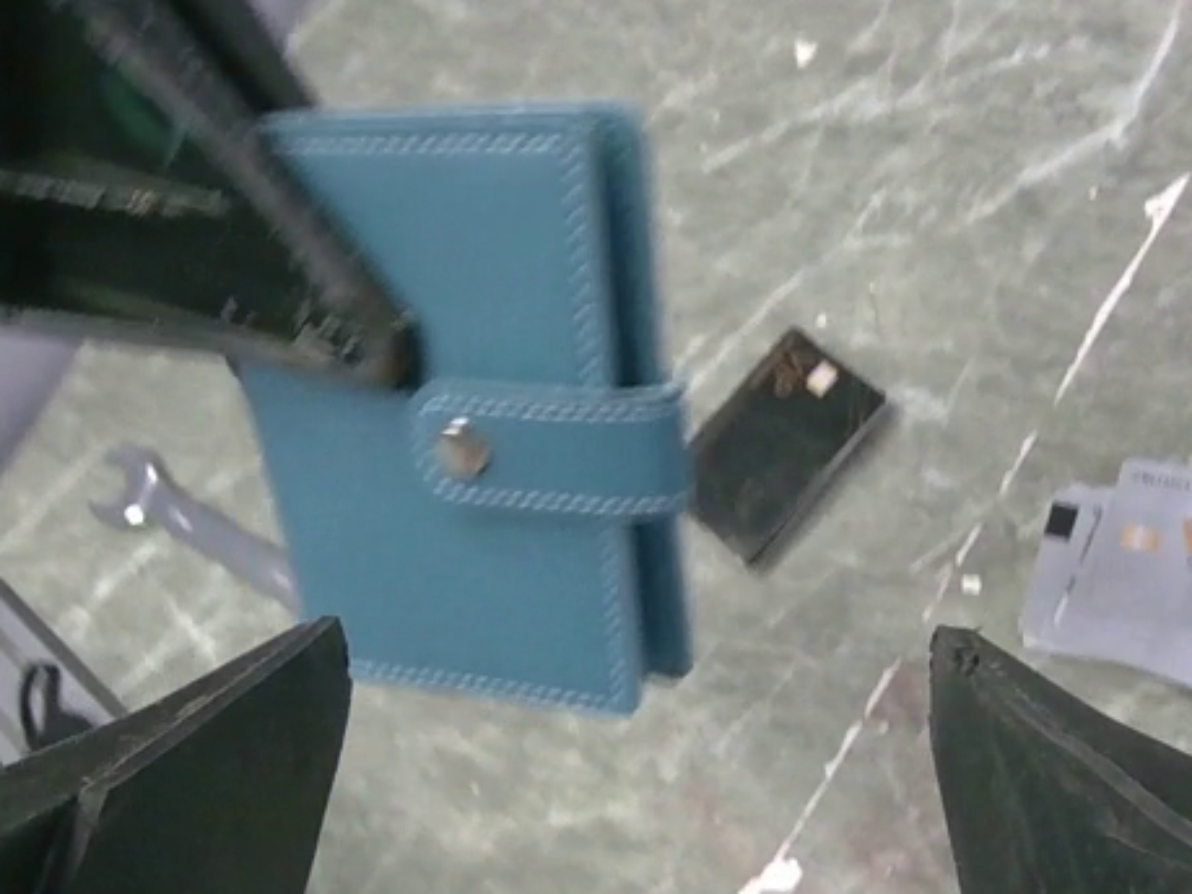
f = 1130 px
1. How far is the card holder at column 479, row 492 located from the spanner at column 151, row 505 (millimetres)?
approx 463 millimetres
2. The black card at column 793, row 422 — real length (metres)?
Around 0.082 metres long.
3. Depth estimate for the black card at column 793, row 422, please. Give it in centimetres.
I'd estimate 44.7 centimetres.
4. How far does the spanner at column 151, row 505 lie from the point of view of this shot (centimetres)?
I'd say 58.6 centimetres.
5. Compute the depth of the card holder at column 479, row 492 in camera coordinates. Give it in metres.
0.190 metres or so.
